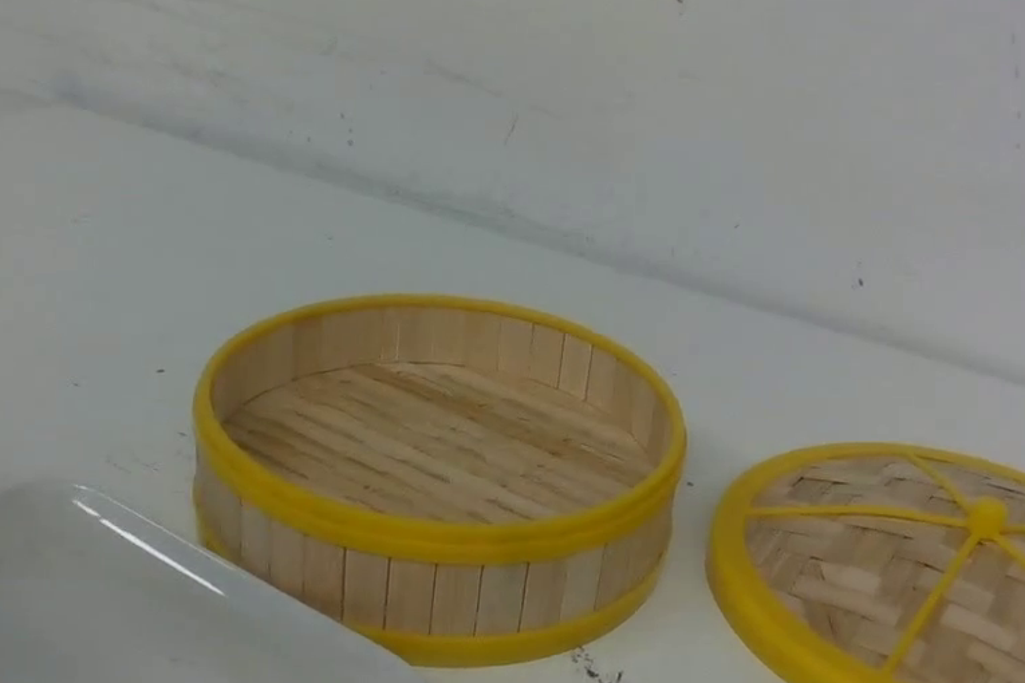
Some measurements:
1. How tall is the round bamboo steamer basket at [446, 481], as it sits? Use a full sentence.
In this pose, the height of the round bamboo steamer basket at [446, 481] is 6.7 cm.
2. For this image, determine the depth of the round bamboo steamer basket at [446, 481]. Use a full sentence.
The round bamboo steamer basket at [446, 481] appears at a camera distance of 55.7 cm.
